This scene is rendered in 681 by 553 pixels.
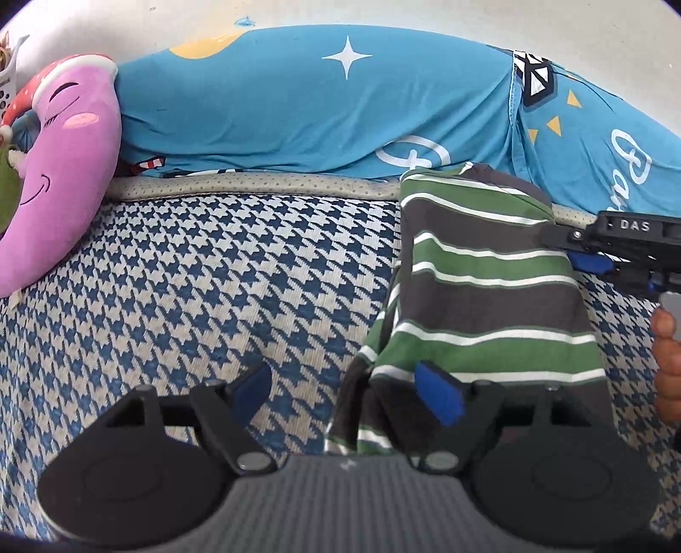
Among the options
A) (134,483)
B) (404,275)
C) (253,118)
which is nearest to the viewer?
(134,483)

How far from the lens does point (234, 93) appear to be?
28.5cm

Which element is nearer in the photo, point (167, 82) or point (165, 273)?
point (165, 273)

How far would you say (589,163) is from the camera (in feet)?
0.874

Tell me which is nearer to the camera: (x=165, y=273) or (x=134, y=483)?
(x=134, y=483)

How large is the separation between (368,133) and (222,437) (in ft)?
1.006

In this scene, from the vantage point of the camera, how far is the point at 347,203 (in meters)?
0.301

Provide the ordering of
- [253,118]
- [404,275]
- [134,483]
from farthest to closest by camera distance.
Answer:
1. [253,118]
2. [404,275]
3. [134,483]

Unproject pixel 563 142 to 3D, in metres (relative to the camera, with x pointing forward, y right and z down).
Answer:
(0.263, 0.242, -0.168)

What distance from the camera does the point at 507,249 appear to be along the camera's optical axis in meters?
0.231

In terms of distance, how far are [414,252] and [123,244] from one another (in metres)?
0.269

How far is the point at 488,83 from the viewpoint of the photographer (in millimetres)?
250

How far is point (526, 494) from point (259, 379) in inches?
4.03

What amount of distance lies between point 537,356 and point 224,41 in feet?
1.426

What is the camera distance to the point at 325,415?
168 mm

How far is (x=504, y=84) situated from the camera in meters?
0.247

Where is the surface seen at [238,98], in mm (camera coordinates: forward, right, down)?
(287, -119, -215)

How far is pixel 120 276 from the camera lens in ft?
0.749

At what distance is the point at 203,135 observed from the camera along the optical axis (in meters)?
0.313

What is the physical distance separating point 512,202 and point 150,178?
405 millimetres

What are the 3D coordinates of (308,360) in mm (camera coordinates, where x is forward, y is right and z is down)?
(190, -24, 41)

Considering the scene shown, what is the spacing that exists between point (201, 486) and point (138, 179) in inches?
15.63
